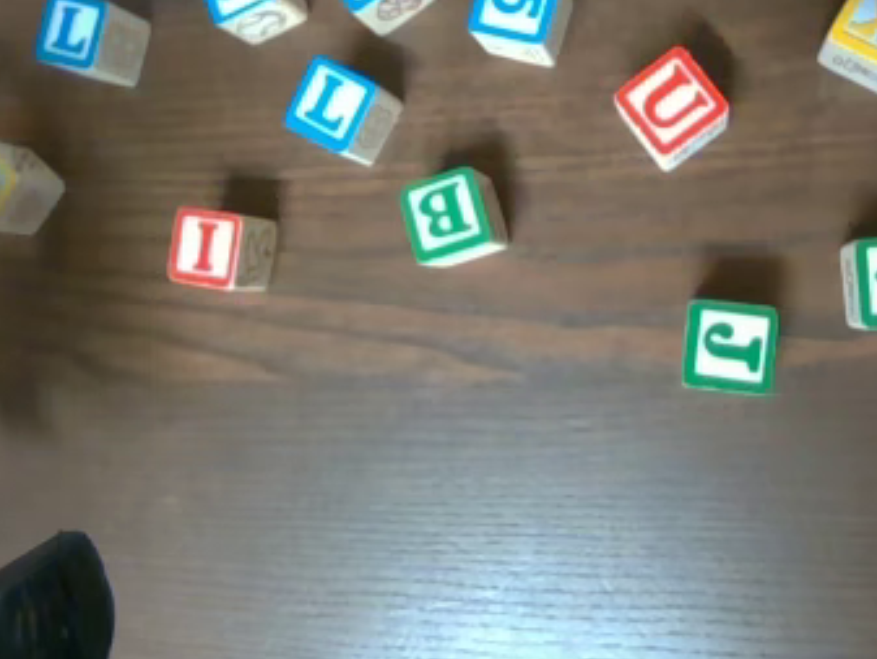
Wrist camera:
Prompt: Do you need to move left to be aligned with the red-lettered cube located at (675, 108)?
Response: No

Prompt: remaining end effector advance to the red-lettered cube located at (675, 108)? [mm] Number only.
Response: 222

